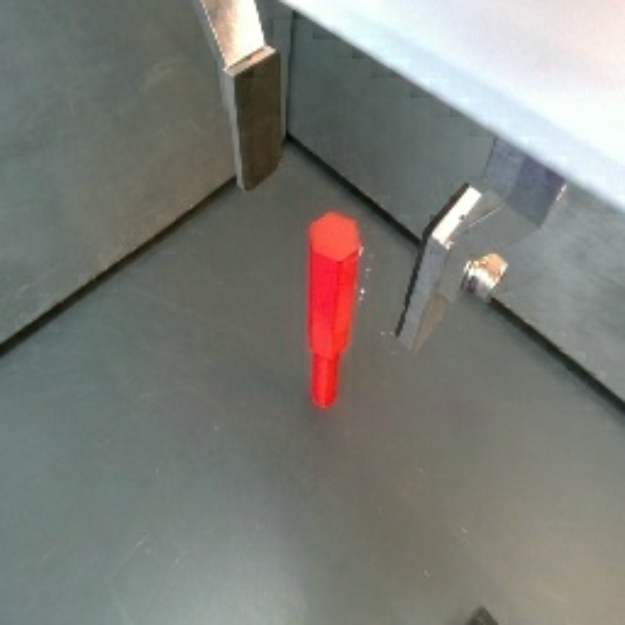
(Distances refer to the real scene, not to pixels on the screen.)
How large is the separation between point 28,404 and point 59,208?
0.327 ft

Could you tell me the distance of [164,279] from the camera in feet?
0.922

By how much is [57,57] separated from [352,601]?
1.015 feet

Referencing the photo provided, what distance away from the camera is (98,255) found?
0.905 feet

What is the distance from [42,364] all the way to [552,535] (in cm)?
31.0

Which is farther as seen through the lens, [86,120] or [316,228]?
[86,120]

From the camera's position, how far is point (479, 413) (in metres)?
0.231

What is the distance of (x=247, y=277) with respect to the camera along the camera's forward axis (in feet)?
0.926

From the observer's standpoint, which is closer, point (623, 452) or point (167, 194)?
point (623, 452)

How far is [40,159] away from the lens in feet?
0.829

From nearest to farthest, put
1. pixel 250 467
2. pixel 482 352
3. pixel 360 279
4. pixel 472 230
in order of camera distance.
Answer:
pixel 472 230 → pixel 250 467 → pixel 482 352 → pixel 360 279

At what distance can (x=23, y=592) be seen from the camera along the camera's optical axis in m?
0.185

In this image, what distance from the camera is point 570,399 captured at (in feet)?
0.774

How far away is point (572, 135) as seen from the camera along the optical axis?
6.2cm

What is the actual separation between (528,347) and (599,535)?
9.0cm

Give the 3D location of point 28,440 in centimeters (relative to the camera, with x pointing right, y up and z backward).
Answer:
(-16.2, -5.5, -22.1)

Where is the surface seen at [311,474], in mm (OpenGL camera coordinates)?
(3, -67, -213)

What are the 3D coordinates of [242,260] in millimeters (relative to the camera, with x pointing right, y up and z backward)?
(-47, 32, -291)

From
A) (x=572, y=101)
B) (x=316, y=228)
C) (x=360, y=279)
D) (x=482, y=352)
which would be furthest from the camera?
(x=360, y=279)

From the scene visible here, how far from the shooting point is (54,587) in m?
0.186

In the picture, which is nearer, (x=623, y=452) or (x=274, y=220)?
(x=623, y=452)

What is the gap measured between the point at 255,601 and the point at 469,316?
192 mm

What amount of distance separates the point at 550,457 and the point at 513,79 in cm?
20.8
